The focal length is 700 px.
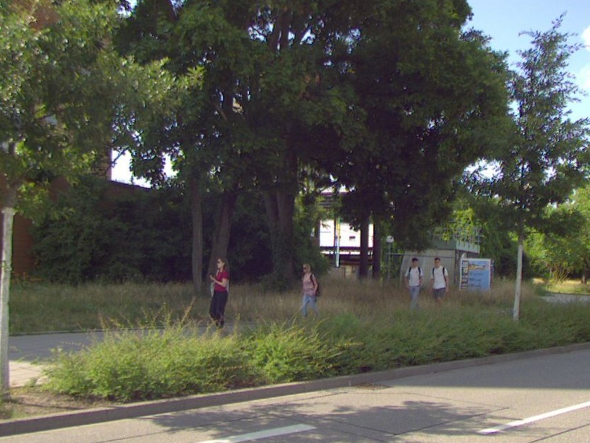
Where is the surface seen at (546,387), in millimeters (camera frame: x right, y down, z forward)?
(3578, 2277, 9778)

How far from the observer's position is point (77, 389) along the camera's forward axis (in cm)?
801

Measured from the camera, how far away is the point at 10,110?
6.91m

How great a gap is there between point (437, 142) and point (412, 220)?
11.7 ft

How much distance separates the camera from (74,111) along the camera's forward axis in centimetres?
789

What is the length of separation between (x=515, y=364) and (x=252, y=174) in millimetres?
9875

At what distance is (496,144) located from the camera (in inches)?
648

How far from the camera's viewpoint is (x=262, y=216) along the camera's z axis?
31.7 m

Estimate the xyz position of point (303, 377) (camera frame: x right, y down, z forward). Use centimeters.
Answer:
(12, 212, 973)

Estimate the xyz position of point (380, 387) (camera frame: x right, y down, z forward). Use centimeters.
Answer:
(123, 229, 987)

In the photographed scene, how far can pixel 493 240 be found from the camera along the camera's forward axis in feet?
178

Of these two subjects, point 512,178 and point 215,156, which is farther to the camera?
point 215,156

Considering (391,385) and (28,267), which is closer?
(391,385)

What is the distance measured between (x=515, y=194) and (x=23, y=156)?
35.7 feet

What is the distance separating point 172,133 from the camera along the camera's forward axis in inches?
746

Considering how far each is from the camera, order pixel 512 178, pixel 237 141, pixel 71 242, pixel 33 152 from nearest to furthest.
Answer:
pixel 33 152 < pixel 512 178 < pixel 237 141 < pixel 71 242

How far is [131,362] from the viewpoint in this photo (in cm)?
821

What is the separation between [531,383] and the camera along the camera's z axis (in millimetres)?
10203

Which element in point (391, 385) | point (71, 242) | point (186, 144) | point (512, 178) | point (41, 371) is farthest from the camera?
point (71, 242)

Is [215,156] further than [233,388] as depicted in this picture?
Yes

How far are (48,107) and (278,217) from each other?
19837mm

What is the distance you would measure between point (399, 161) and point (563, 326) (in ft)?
22.6

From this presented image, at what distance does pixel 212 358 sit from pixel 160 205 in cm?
2230
